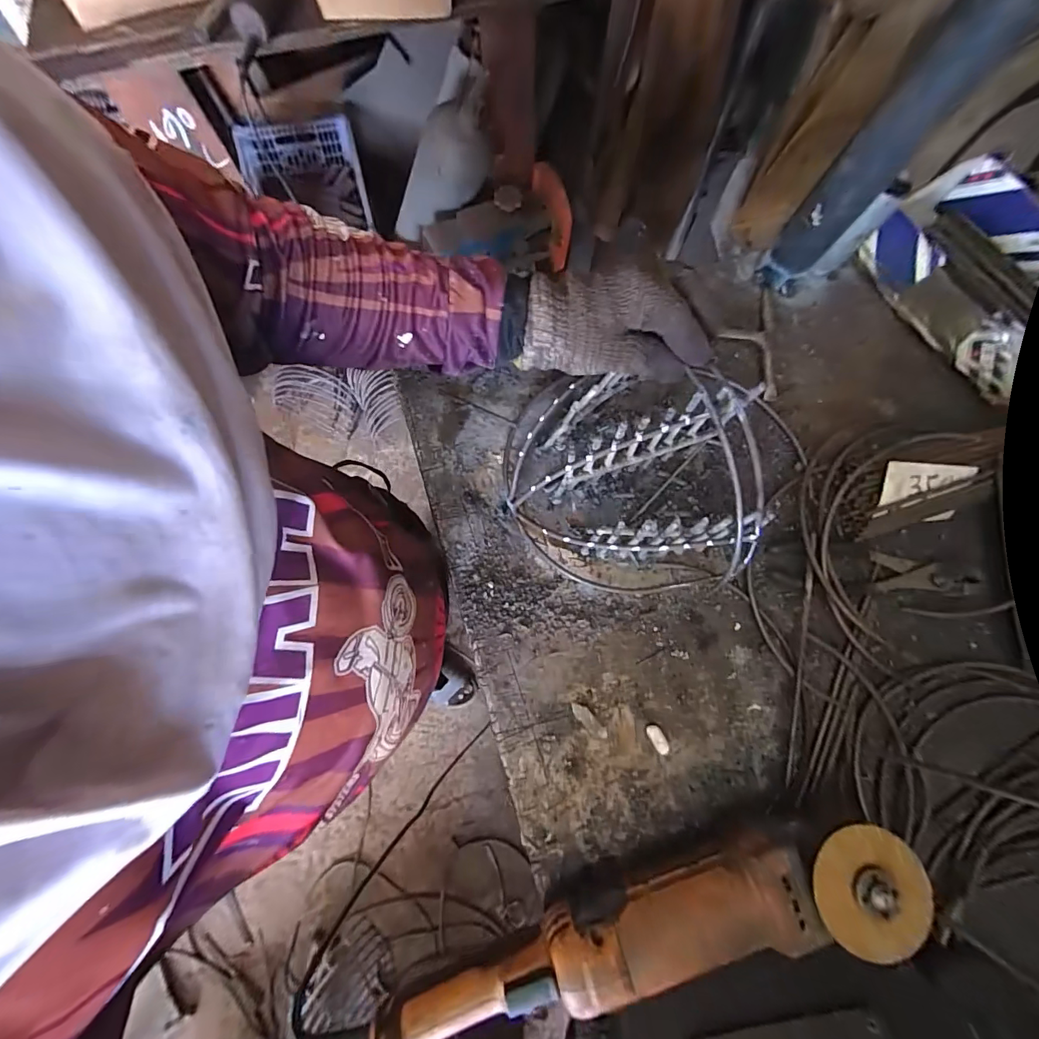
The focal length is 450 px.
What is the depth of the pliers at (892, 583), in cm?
42.2
